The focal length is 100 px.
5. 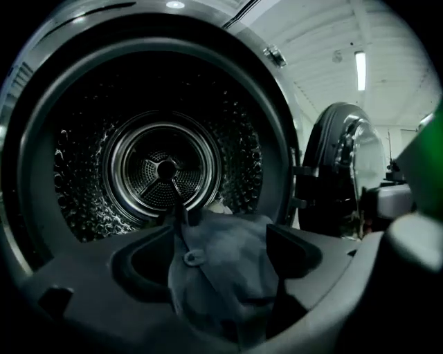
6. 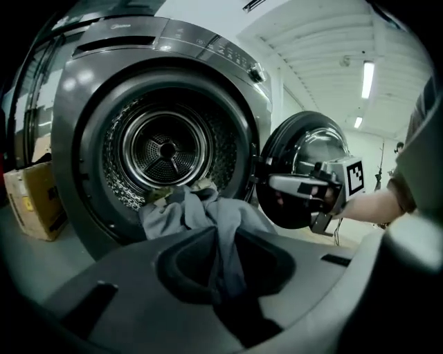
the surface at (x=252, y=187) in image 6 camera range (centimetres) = 36
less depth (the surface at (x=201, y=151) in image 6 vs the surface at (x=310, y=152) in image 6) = surface at (x=310, y=152) in image 6
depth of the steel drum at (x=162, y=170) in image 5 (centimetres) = 47
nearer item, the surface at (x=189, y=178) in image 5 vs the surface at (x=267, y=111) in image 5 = surface at (x=267, y=111) in image 5
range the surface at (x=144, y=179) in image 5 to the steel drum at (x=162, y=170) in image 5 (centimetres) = 10
